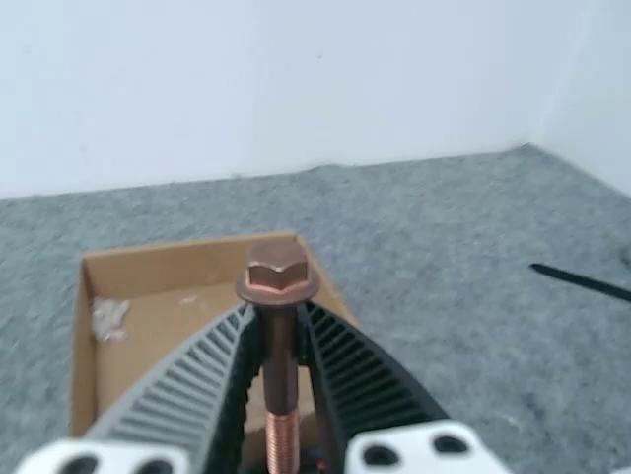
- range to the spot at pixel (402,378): 8.9 centimetres
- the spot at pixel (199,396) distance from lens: 8.4 centimetres
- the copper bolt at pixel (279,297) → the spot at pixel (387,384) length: 3.3 centimetres
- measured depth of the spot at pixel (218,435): 7.7 centimetres
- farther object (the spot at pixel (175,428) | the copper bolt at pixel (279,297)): The copper bolt at pixel (279,297)
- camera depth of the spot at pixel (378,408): 8.2 centimetres
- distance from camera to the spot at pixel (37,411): 23.8 centimetres
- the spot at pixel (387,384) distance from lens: 8.8 centimetres
